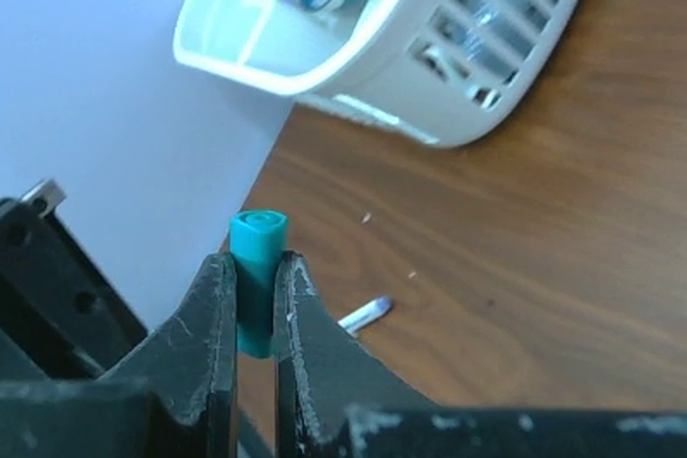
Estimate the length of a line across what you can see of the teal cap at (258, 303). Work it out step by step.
True size ≈ 3.1 cm
Endpoints: (258, 210), (258, 357)
Size in the image = 357 - 210 = 147 px
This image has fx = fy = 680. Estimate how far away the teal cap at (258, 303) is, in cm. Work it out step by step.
Distance = focal length * true size / size in the image = 680 * 3.1 / 147 = 14.3 cm
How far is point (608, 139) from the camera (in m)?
0.435
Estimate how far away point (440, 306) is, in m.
0.496
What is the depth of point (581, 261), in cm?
41.8
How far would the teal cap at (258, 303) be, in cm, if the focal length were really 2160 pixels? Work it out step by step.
Distance = focal length * true size / size in the image = 2160 * 3.1 / 147 = 45.6 cm
